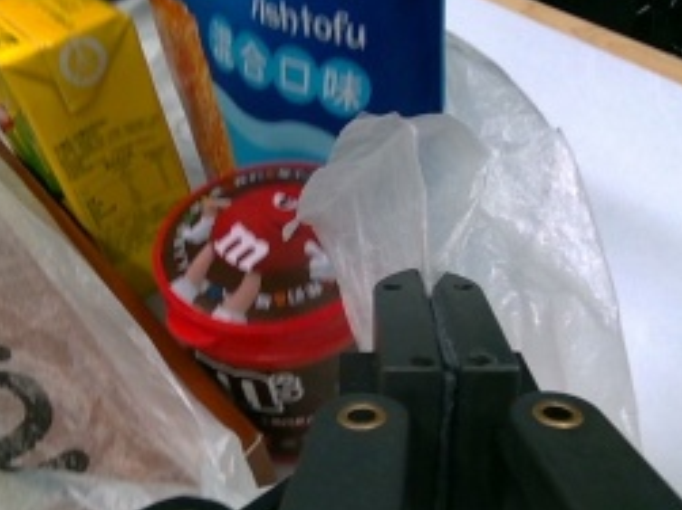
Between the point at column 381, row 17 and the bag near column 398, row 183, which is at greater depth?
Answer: The point at column 381, row 17 is further away.
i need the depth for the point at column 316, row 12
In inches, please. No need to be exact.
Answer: About 6 inches.
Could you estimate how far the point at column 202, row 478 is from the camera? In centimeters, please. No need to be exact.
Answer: 13 centimeters from the camera.
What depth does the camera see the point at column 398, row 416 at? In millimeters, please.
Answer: It's about 69 millimeters away.
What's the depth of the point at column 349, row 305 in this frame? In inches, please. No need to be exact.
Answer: 5 inches or so.
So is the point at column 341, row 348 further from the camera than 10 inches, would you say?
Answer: No.
